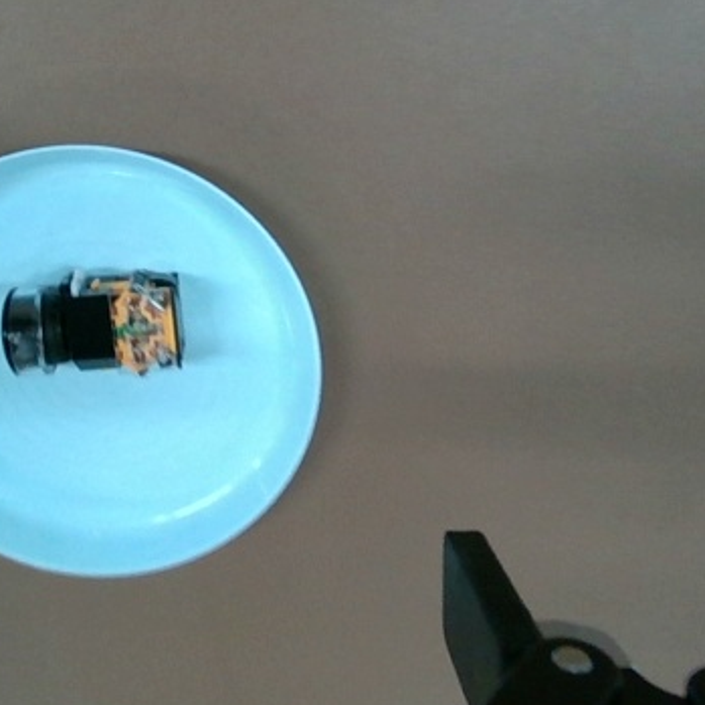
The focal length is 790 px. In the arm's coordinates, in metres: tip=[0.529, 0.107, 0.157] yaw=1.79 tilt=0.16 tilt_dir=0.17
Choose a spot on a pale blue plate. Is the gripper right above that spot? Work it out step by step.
Pale blue plate: pixel (91, 473)
Going straight down, the gripper lands at: (244, 306)
Gap right in the image ≈ -0.069 m
Gap up in the image ≈ -0.075 m
Image right, in the arm's axes = (cos(yaw), sin(yaw)) = (cos(1.79), sin(1.79)) = (-0.217, 0.976)
Image up, in the arm's axes = (-sin(yaw), cos(yaw)) = (-0.976, -0.217)
Move = gap right · image right + gap up · image up = -0.069 · (-0.217, 0.976) + (-0.075) · (-0.976, -0.217) = (0.088, -0.051) m
Goal = tip + move = (0.529, 0.107) + (0.088, -0.051) = (0.617, 0.056) m
Length of the move = √(0.088² + (-0.051)²) = 0.102 m
Lined up (within 0.02 m)? 0.102 ≥ 0.02, so no
